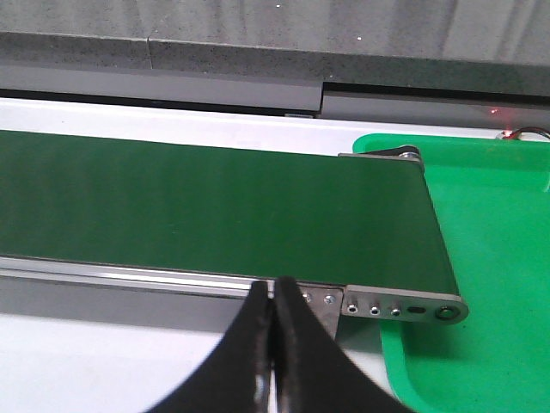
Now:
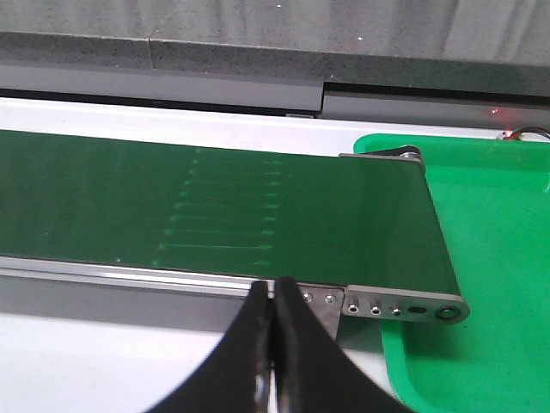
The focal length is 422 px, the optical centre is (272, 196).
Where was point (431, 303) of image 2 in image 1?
[431, 303]
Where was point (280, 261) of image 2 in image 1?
[279, 261]
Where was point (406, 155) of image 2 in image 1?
[406, 155]
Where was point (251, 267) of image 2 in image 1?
[249, 266]
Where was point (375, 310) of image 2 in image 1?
[374, 310]
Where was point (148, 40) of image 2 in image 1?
[147, 40]
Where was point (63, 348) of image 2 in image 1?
[61, 349]
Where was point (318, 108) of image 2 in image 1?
[317, 108]
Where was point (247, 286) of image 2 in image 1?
[247, 286]
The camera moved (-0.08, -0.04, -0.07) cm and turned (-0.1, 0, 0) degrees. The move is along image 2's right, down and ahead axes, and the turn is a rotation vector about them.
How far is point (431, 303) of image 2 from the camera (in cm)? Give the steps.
Same point in image 1: (431, 303)
Lens distortion: small
With the camera's turn undone = (431, 303) rotated by (0.1, 0, 0) degrees = (431, 302)
Parallax in y = 302 - 303 = -1 px, too small to triangulate
Depth by eye ~ 27.6 cm
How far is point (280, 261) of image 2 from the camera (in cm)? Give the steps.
Same point in image 1: (279, 261)
Lens distortion: small
With the camera's turn undone = (279, 261) rotated by (0.1, 0, 0) degrees = (279, 260)
Parallax in x = 279 - 280 = -1 px, too small to triangulate
Depth by eye ~ 29.7 cm
